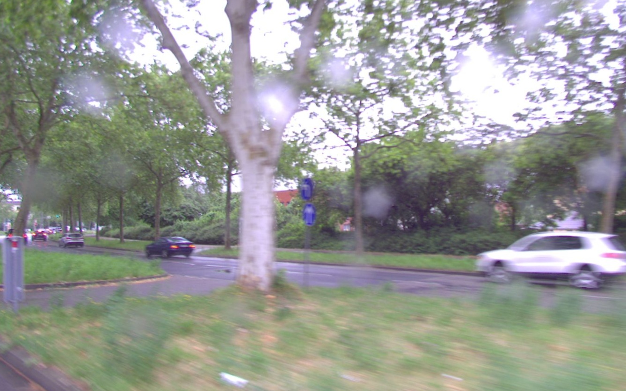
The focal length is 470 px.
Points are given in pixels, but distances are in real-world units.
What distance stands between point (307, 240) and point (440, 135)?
48.1 ft

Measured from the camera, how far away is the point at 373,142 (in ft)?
86.7

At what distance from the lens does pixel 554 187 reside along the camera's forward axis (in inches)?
824

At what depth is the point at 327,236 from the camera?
132 ft

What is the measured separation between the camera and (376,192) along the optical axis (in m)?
30.0

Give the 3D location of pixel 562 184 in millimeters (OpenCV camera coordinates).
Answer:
(12448, -571, 22274)

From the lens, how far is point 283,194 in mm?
59134

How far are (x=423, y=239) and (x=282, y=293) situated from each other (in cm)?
2016

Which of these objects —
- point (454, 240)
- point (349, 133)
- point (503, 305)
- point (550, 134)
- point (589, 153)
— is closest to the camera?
point (503, 305)

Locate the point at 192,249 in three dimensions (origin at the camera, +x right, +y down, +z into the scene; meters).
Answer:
(-7.47, 3.34, 29.88)

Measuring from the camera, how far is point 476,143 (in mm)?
19521

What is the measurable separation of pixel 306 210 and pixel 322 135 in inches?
551

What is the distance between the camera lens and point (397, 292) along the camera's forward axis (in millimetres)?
9144

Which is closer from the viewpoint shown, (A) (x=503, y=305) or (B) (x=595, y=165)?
(A) (x=503, y=305)

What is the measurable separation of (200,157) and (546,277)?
2930 centimetres

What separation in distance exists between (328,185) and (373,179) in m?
5.17

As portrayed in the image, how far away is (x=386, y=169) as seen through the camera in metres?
27.9

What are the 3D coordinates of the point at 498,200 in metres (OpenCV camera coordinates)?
(11.47, 0.30, 27.83)

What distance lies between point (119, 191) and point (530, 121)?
48.8m

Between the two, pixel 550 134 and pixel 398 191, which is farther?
pixel 398 191

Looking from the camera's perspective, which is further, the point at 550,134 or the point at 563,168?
the point at 563,168

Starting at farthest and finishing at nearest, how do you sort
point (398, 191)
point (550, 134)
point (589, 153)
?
point (398, 191)
point (589, 153)
point (550, 134)

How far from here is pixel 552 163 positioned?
2068cm
